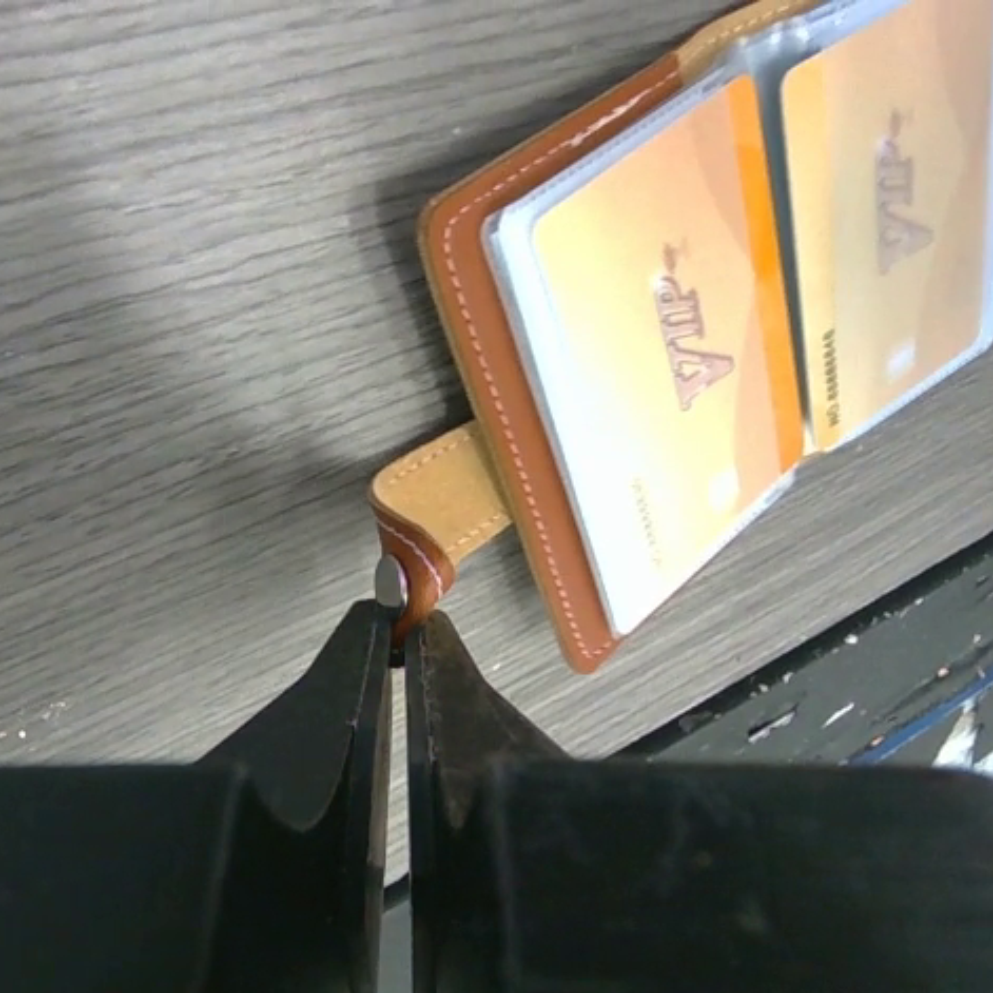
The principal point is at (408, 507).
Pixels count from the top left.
Query: Provide the 3D position vector of the gold card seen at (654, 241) in the camera's frame, axes x right, y up, z backward, in meters.
Result: (0.042, 0.046, -0.156)
